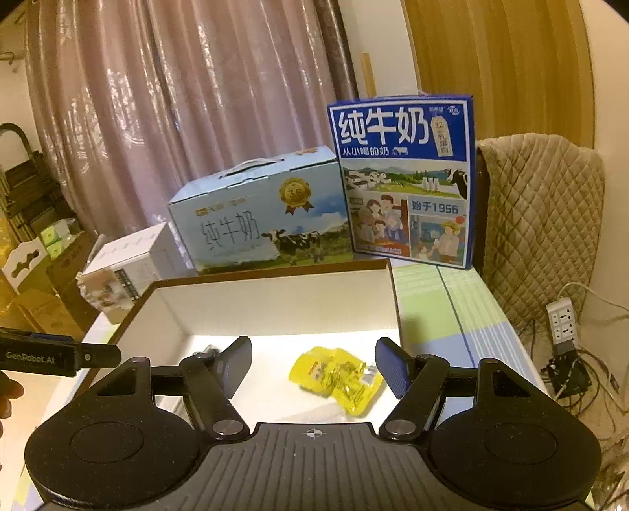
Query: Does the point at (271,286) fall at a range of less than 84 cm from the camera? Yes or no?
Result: Yes
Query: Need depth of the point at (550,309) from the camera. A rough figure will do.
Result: Around 0.56 m
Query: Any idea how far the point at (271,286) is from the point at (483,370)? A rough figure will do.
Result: Around 0.31 m
